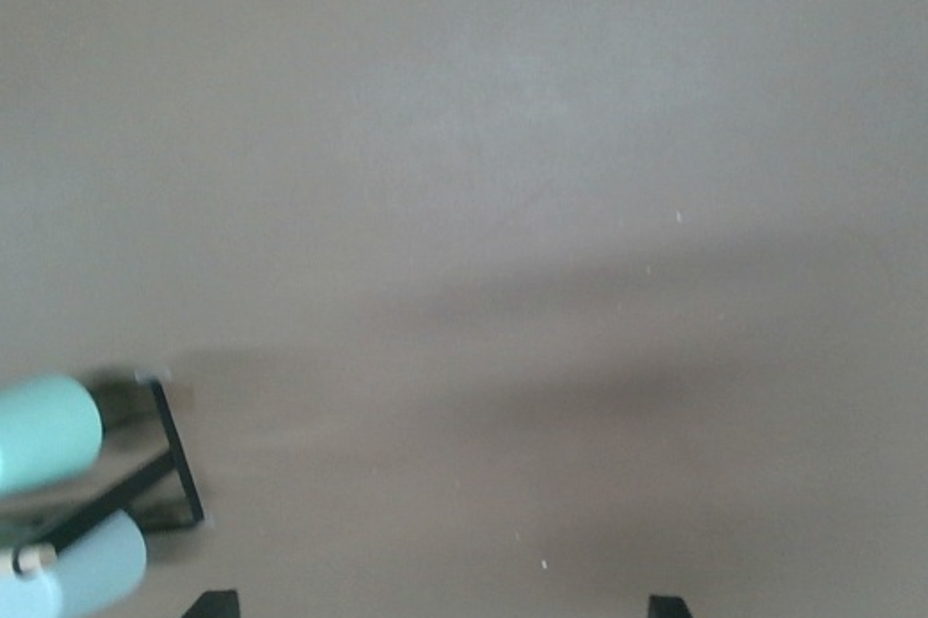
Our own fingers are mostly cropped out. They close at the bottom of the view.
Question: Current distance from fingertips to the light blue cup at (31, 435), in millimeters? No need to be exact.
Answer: 396

